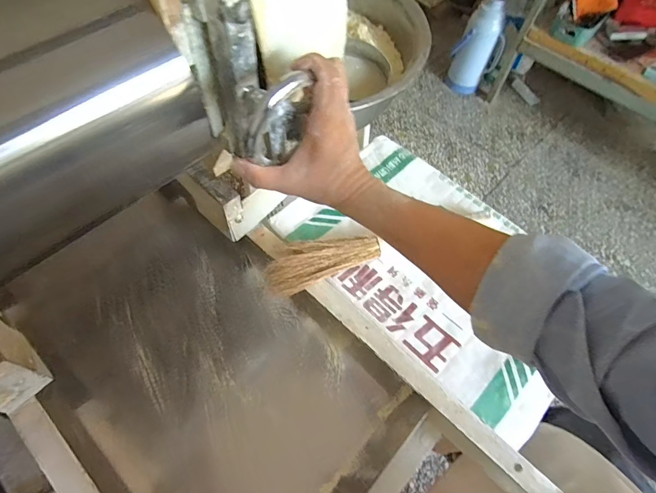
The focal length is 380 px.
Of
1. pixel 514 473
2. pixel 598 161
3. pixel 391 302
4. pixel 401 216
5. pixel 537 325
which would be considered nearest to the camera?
pixel 537 325

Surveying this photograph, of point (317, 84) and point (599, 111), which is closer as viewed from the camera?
point (317, 84)

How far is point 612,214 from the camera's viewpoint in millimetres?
1569

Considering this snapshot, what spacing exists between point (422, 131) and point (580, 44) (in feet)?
2.069

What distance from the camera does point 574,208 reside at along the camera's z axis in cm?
155.0

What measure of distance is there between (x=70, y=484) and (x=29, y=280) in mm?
392

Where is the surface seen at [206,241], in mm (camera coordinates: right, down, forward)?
(-225, -8, 704)

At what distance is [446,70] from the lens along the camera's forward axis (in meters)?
1.887

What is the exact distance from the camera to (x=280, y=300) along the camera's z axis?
66.3 cm

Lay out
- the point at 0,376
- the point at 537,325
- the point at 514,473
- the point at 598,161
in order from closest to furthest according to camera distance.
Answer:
the point at 537,325 → the point at 0,376 → the point at 514,473 → the point at 598,161

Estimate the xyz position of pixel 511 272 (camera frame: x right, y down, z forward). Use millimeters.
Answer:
(142, 21, 300)

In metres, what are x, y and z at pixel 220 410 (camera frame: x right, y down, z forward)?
(-0.162, 0.247, 0.562)

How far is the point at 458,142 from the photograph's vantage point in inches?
66.73

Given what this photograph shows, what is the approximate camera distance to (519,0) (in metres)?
1.738

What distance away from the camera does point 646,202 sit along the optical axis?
1.630 metres

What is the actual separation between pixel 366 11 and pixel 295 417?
3.361 feet

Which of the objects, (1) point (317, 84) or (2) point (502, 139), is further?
(2) point (502, 139)

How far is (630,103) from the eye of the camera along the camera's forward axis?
1.521 m

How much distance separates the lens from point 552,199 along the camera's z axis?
156.4 centimetres

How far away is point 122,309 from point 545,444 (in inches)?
27.62

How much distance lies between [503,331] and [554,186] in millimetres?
1544

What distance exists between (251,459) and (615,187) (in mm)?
1811

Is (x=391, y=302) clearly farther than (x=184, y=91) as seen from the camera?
Yes
